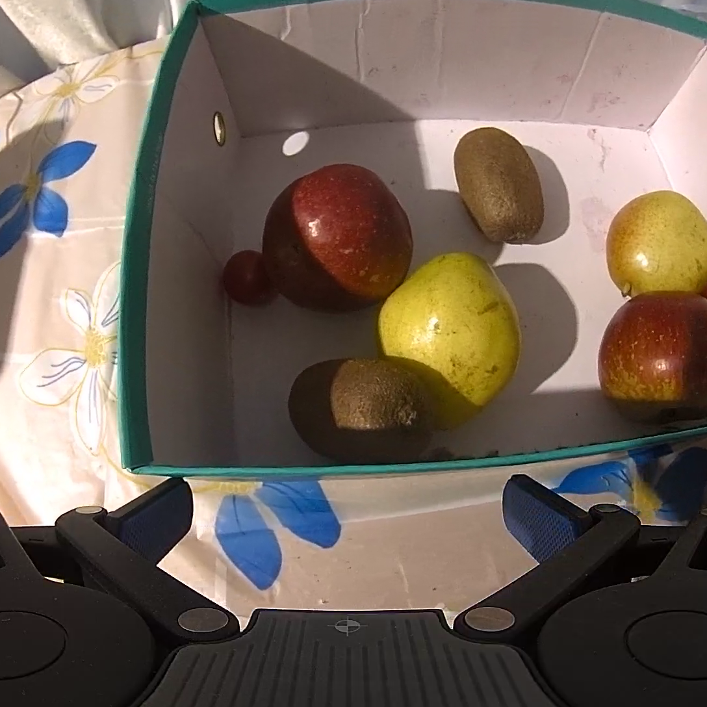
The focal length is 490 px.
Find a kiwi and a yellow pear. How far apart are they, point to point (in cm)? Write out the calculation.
Kiwi: at (353, 412), depth: about 16.5 cm
Yellow pear: at (450, 321), depth: about 17.6 cm
Gap across the image: about 4.8 cm
Depth gap = 17.6 - 16.5 = 1.1 cm
Distance = sqrt(gap across the image^2 + depth gap^2) = sqrt(4.8^2 + 1.1^2) = 4.9 cm
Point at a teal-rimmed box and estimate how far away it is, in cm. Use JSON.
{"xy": [331, 56], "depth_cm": 21.6}
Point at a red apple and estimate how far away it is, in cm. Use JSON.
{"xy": [667, 362], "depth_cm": 16.2}
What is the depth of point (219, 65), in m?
0.212
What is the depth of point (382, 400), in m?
0.163
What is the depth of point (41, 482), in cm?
22.7
